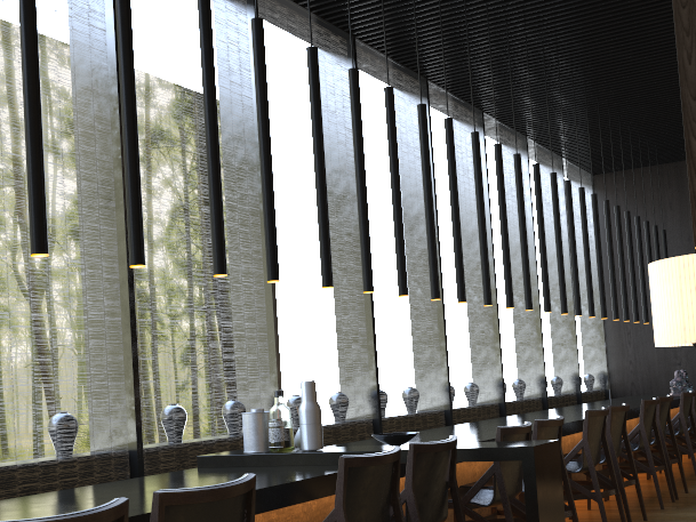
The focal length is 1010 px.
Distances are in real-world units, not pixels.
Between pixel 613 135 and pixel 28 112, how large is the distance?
404 inches

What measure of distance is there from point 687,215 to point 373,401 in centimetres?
797

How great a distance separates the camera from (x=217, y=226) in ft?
14.4

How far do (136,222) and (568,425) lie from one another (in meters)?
4.47

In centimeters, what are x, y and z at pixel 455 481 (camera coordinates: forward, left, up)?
(434, -46, -95)

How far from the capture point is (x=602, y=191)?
15030 mm

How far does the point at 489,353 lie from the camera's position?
1087 centimetres

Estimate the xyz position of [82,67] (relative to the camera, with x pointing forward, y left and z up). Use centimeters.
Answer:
(586, 153, 111)

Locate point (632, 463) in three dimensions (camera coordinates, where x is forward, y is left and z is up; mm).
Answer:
(7085, -1994, -1420)

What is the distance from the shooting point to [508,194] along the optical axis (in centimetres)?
1180

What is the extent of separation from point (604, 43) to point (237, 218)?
419 centimetres

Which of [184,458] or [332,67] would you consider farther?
[332,67]

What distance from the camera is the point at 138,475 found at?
5.46 metres

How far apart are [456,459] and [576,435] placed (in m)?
4.68

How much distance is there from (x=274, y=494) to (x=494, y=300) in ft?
23.9

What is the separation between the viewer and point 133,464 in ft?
18.0

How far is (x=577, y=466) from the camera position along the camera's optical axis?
6.58 metres

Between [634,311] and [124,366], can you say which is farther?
[634,311]

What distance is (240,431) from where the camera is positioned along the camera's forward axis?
648 centimetres

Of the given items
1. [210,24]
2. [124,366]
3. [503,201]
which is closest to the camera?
[210,24]

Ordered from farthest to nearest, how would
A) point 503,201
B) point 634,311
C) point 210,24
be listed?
point 634,311, point 503,201, point 210,24

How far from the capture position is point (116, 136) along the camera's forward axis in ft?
18.7
